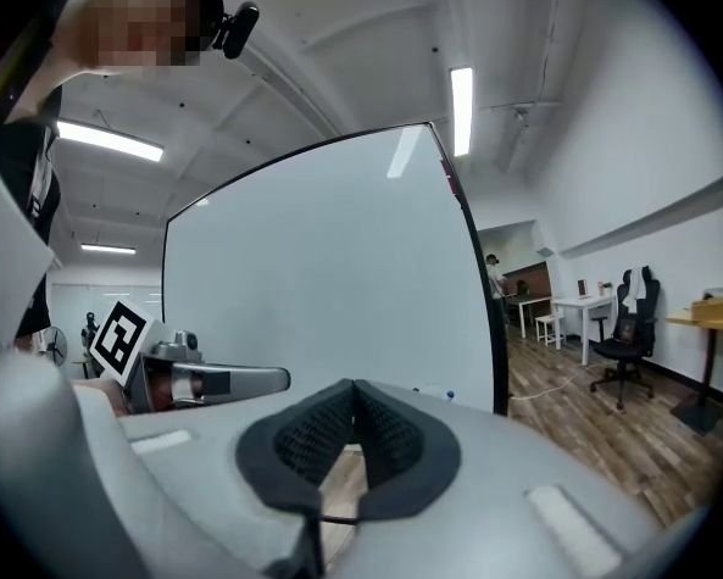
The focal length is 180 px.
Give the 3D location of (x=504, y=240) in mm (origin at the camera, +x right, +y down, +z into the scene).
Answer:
(2948, -998, 3214)

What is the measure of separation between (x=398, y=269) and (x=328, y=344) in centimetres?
25.9

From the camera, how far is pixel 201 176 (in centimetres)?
219.8

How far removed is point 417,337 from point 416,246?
0.222 meters

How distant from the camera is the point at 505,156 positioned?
224.9 centimetres

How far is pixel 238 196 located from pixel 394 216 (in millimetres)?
544

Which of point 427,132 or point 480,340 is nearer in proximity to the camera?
point 480,340

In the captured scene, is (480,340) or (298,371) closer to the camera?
(480,340)

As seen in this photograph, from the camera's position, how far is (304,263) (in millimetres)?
482

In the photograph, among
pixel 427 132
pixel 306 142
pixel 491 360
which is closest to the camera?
pixel 491 360

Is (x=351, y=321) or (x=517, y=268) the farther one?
(x=517, y=268)

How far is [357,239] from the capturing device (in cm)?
46.6

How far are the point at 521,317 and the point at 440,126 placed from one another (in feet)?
12.667

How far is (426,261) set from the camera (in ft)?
1.441

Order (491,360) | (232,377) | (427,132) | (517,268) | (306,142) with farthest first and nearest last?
(517,268) > (306,142) > (427,132) > (491,360) > (232,377)

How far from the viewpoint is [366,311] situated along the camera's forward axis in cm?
45.2

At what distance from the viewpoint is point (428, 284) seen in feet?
1.427

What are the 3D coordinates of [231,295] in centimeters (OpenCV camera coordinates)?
(-41.8, 2.0, 51.4)

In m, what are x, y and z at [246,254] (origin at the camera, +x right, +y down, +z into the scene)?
(-0.358, -0.111, 0.513)

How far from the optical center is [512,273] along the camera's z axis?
11.666ft

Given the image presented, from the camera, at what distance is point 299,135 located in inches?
80.80

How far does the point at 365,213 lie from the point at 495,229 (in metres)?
3.828

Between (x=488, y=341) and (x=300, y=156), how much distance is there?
30.38 inches
